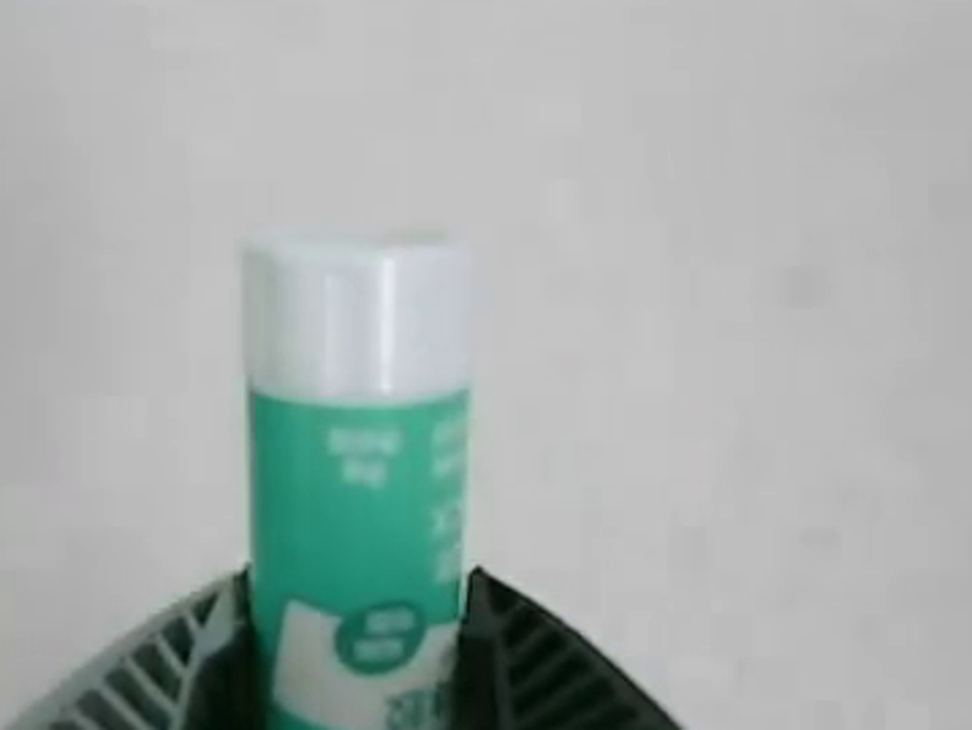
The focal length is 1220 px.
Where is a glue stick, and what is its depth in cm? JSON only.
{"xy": [319, 565], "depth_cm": 11.4}
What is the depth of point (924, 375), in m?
0.230
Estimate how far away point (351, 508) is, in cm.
11.3
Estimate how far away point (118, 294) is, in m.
0.260
